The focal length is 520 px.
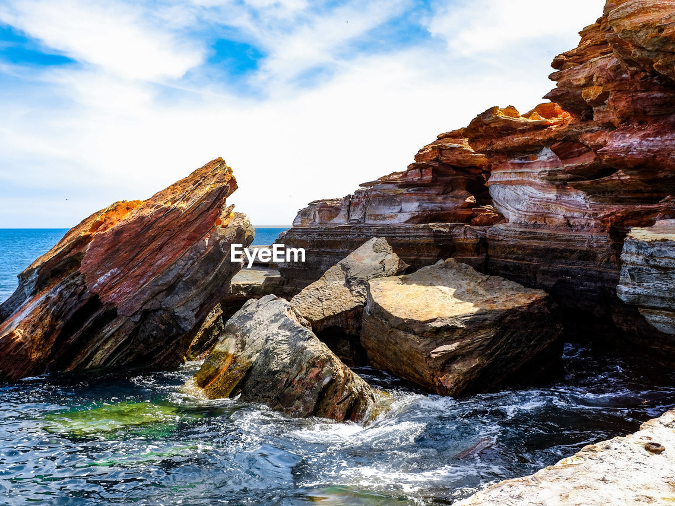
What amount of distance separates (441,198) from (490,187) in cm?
201

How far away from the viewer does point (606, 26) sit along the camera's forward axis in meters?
13.0

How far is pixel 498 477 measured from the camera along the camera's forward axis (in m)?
6.67

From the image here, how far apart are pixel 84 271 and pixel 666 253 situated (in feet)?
36.5

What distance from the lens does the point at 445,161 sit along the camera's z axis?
18.4 m

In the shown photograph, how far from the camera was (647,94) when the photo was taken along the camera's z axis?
1086 centimetres

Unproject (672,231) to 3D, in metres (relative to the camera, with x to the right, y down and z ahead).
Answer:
(5.50, -0.35, 8.70)

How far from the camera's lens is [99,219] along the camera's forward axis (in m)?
12.3

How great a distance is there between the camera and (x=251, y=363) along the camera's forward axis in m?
9.87

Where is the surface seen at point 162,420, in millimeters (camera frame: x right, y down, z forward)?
(-2989, 2857, 8852)

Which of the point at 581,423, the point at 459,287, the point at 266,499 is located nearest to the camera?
the point at 266,499

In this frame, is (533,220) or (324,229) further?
(324,229)

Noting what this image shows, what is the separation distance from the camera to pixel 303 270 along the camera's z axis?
62.3 ft

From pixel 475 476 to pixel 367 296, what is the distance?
231 inches

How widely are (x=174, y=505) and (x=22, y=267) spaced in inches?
2075

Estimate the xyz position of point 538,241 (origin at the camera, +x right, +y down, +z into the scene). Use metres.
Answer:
(5.27, -0.29, 13.80)

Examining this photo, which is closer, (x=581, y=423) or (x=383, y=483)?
(x=383, y=483)

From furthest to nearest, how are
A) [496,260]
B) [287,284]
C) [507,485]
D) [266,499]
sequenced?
[287,284] → [496,260] → [266,499] → [507,485]

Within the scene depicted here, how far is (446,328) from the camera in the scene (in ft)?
32.8

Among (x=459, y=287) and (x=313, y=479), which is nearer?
(x=313, y=479)

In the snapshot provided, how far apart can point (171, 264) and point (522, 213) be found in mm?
9929

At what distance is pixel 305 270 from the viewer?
18933 millimetres

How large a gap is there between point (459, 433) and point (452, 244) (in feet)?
27.1
